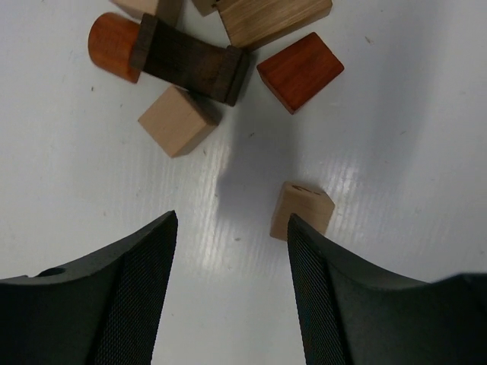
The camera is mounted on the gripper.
Does the tan cube seen at (176, 120) come in narrower than 20 millimeters?
Answer: no
For the tan cube seen at (176, 120) to end up at the long tan block seen at (272, 17), does it shift right or left?
Answer: right
Look at the long tan block seen at (272, 17): is the red-orange cylinder to its left or its right in the photo?
Answer: left
Toward which side of the frame must the reddish wedge be moved to get to the tan cube seen at (176, 120)? Say left or right.
Answer: left
